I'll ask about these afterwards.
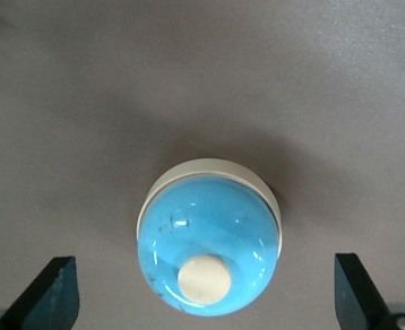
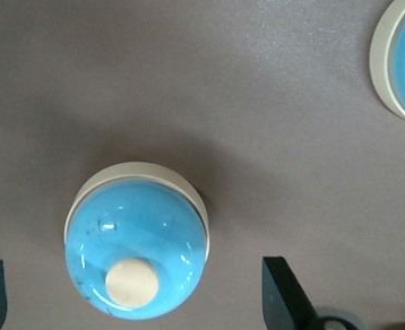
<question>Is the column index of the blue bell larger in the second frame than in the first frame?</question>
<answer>no</answer>
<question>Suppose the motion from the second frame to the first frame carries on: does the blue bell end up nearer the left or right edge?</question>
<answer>right</answer>
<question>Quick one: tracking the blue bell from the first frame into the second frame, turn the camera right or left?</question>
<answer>left</answer>
